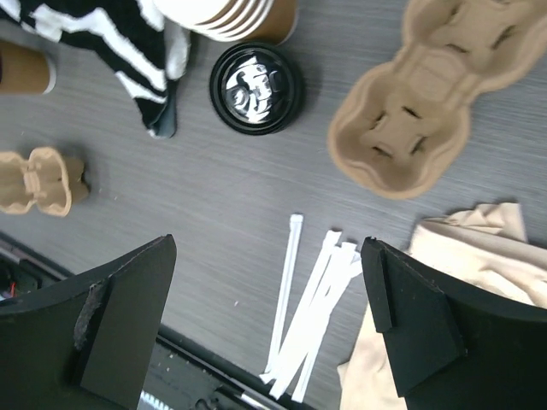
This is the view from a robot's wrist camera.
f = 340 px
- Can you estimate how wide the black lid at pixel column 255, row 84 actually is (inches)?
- 3.7 inches.
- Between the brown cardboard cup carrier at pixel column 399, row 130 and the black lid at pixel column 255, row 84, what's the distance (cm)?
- 15.1 centimetres.
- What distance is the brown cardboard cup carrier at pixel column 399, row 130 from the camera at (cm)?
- 32.3 centimetres.
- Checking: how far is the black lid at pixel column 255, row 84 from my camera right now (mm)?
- 341 millimetres.
